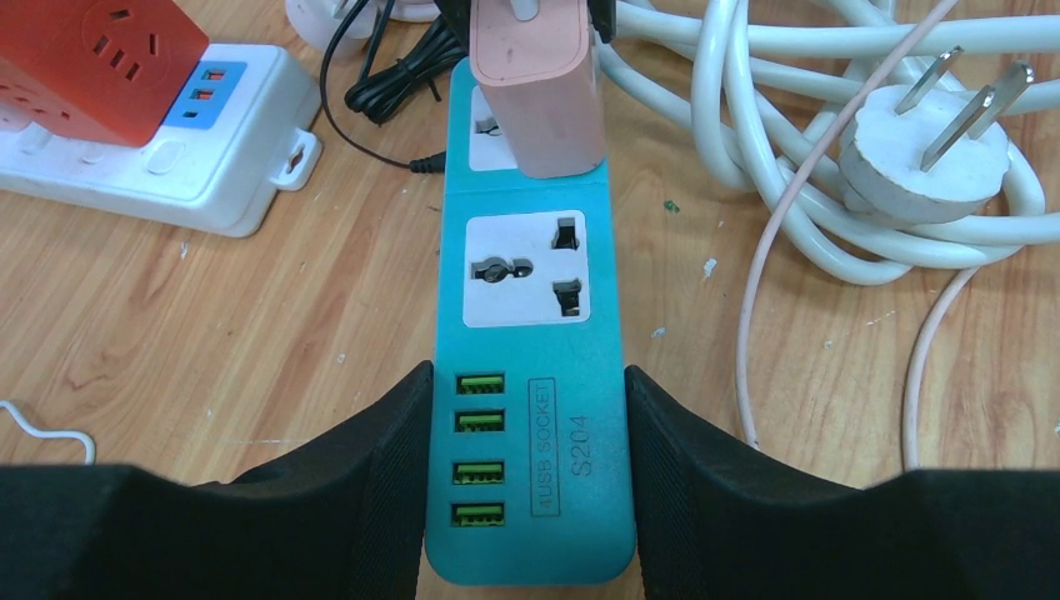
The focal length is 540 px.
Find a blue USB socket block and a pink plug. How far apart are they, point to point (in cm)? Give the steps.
Blue USB socket block: pixel (528, 486), depth ~ 12.5 cm
Pink plug: pixel (531, 55), depth ~ 11.9 cm
Gap across the image ~ 9.7 cm
Depth gap = 12.5 - 11.9 = 0.6 cm
Straight-line distance = sqrt(gap across the image**2 + depth gap**2) = sqrt(9.7**2 + 0.6**2) = 9.7 cm
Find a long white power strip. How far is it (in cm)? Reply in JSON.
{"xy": [230, 153], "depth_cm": 20.5}
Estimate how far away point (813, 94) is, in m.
0.163
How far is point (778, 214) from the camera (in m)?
0.139
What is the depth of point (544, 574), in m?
0.119
